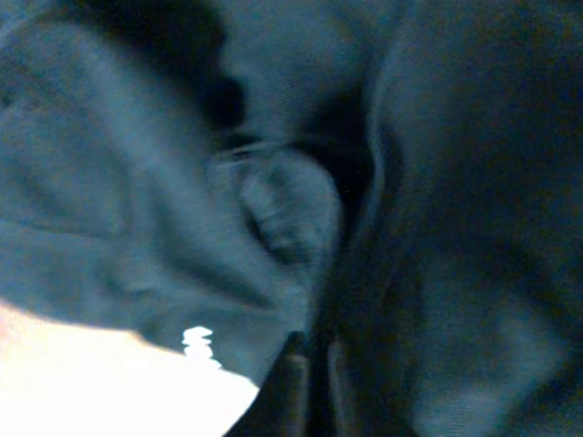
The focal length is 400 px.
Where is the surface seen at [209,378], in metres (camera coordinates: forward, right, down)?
(0.201, -0.041, 0.080)

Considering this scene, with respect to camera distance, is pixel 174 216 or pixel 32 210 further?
pixel 32 210

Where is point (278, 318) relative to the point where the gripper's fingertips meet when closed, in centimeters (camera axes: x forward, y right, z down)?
(8.2, -1.1, 1.0)

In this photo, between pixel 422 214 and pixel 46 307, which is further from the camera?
pixel 46 307

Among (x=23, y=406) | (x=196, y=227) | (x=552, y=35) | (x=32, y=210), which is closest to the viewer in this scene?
(x=552, y=35)

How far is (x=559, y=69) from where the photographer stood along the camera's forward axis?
0.13 m

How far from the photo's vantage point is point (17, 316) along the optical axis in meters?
0.26

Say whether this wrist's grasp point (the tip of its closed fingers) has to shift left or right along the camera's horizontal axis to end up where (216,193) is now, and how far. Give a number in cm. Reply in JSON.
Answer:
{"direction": "left", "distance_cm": 3.9}

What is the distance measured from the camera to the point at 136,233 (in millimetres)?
201

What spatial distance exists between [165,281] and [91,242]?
0.05 meters

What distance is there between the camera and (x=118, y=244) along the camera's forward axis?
20.8 centimetres

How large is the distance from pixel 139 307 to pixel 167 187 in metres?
0.07

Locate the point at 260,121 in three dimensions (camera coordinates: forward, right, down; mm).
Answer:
(174, -13, -42)

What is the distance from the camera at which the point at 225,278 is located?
184 millimetres

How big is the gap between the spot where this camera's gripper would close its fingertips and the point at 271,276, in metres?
0.08

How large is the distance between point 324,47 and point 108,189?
0.13 m

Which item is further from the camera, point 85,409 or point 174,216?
point 85,409

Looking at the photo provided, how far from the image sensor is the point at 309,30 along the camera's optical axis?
0.537 feet

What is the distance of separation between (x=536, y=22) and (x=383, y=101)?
0.188ft

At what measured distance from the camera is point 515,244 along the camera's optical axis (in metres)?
0.14

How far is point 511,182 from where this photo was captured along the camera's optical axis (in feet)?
0.47

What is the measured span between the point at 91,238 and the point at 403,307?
16.5 cm

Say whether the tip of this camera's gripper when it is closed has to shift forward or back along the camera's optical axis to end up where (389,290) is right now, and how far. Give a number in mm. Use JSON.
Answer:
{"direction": "forward", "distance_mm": 61}

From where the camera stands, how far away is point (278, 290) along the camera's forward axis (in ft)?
0.56

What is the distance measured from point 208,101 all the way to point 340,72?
0.211 ft

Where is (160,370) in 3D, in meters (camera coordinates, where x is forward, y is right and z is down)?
(0.214, -0.069, 0.081)

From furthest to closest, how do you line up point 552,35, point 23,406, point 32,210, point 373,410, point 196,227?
point 23,406
point 32,210
point 196,227
point 552,35
point 373,410
